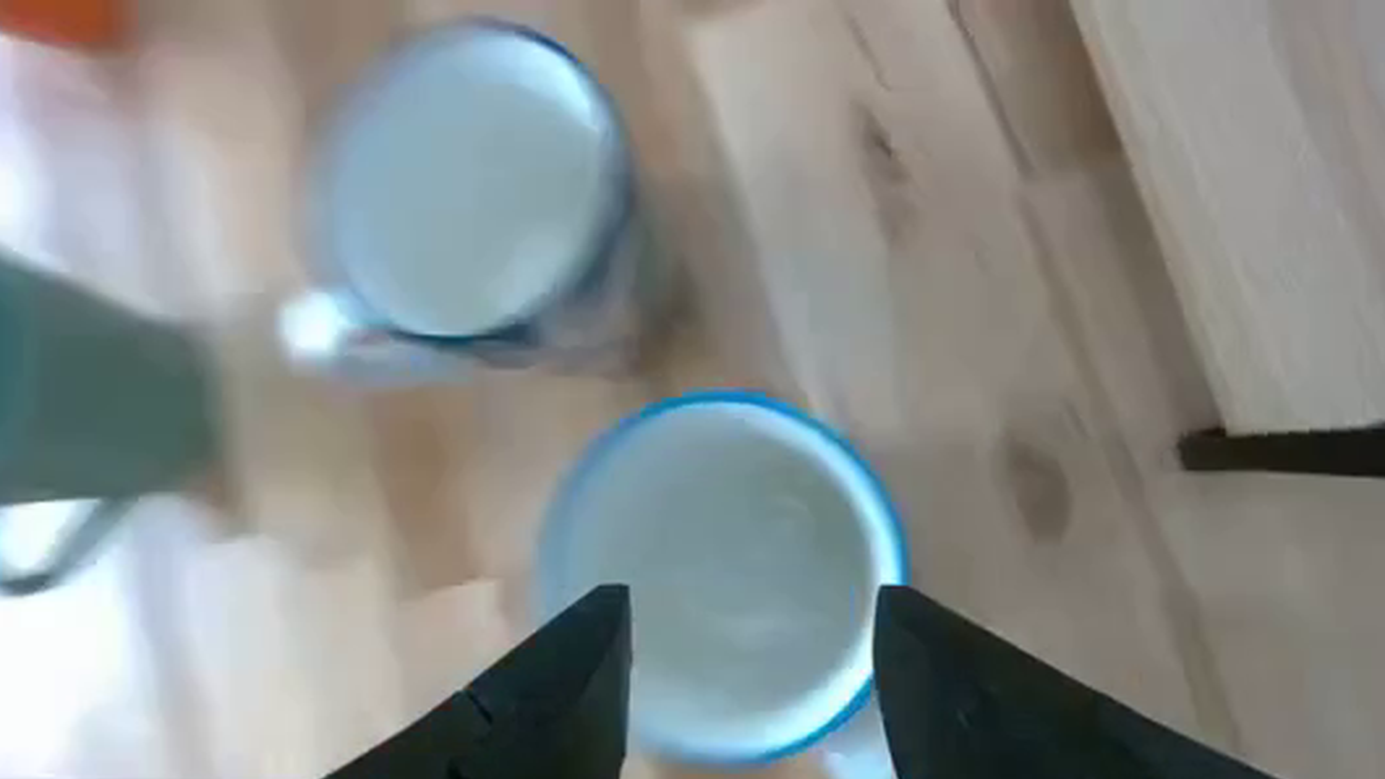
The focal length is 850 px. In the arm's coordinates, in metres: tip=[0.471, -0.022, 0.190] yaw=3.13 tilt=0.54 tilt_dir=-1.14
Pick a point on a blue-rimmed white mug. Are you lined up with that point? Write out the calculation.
Blue-rimmed white mug: at (725, 581)
Going straight down, the gripper lands at: (833, 610)
Gap right in the image ≈ -0.027 m
Gap up in the image ≈ 0.007 m
Image right, in the arm's axes = (cos(yaw), sin(yaw)) = (cos(3.13), sin(3.13)) = (-1.000, 0.012)
Image up, in the arm's axes = (-sin(yaw), cos(yaw)) = (-0.012, -1.000)
Move = gap right * image right + gap up * image up = -0.027 * (-1.000, 0.012) + 0.007 * (-0.012, -1.000) = (0.027, -0.007) m
New position = tip + move = (0.471, -0.022) + (0.027, -0.007) = (0.498, -0.029) m
Length of the move = sqrt(0.027^2 + (-0.007)^2) = 0.028 m
Lined up (within 0.02 m)? 0.028 >= 0.02, so no
